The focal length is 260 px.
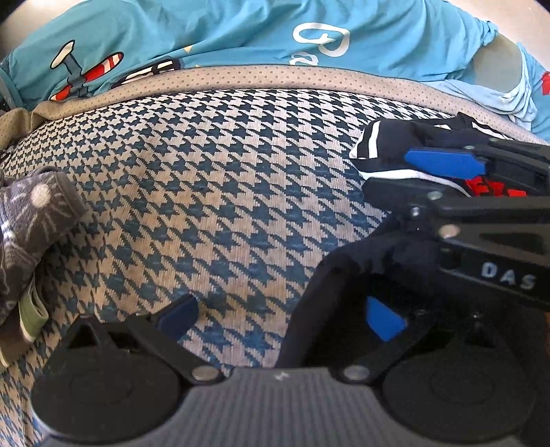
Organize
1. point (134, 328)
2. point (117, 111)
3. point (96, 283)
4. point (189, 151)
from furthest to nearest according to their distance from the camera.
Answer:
point (117, 111)
point (189, 151)
point (96, 283)
point (134, 328)

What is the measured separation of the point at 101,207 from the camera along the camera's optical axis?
7.10 inches

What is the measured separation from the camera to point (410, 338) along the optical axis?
0.073m

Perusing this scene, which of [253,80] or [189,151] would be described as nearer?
[189,151]

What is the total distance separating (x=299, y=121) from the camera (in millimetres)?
234

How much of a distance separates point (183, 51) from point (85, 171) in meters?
0.188

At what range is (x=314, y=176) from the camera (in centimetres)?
20.2

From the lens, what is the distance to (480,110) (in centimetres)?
26.5

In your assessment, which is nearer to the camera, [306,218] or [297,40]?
[306,218]

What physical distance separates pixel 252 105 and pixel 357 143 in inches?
4.71

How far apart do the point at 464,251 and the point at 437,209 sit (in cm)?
2.8

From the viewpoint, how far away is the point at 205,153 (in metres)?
0.209

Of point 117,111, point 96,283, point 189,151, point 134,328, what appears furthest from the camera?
point 117,111

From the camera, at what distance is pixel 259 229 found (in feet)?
0.584

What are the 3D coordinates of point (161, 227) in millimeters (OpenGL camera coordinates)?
(-88, 7, -174)

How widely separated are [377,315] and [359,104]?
0.792ft

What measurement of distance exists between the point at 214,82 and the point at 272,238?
0.723 feet

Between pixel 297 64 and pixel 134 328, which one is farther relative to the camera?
pixel 297 64

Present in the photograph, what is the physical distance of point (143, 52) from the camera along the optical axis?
240 mm

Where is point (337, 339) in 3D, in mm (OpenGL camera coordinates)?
(32, -58, -134)

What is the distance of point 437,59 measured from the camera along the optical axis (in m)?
0.245

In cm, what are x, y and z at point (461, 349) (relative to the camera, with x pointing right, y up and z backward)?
(5.5, -3.4, -5.8)

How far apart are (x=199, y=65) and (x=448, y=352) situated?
351 mm
